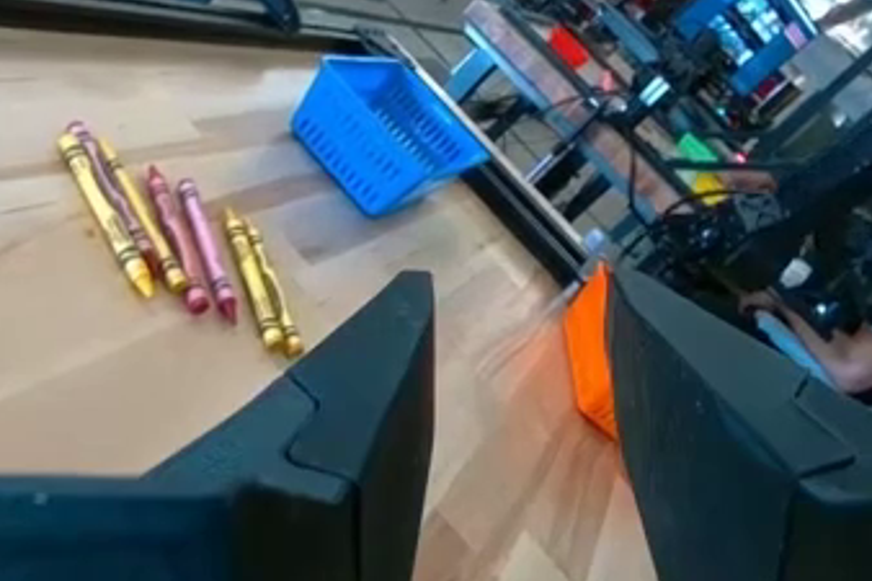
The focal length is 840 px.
How far sideways must you move the gripper to be aligned with the blue basket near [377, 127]? Give it in inches. Positive means right. -2.4
From the jaws, how far left or right is the yellow crayon near [125, 251]? Give it in inches. Positive means right. -6.0
Along the direction of approach, how far does the blue basket lie ahead of the tips? Give it in inches. 16.8
How much lateral travel brings the tool tip in line with the red crayon near [171, 218]? Give it in inches. Use signs: + is right. -5.7
